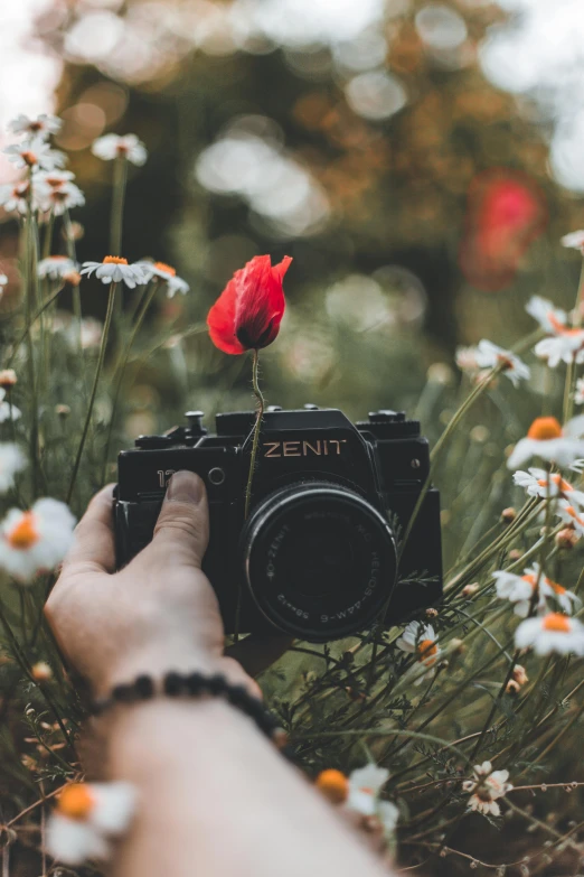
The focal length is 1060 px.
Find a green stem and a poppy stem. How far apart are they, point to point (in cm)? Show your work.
Green stem: pixel (93, 390), depth ≈ 46.3 cm
Poppy stem: pixel (255, 430), depth ≈ 43.4 cm
Difference across the image ≈ 7.4 cm
Depth difference = 46.3 - 43.4 = 2.9 cm
Straight-line distance = sqrt(difference across the image^2 + depth difference^2) = sqrt(7.4^2 + 2.9^2) = 7.9 cm
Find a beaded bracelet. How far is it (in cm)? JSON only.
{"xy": [195, 690], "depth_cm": 36.7}
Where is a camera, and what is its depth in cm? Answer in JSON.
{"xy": [300, 518], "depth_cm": 43.7}
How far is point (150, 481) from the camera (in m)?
0.469
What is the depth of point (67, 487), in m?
0.565
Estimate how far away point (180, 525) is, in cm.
44.5
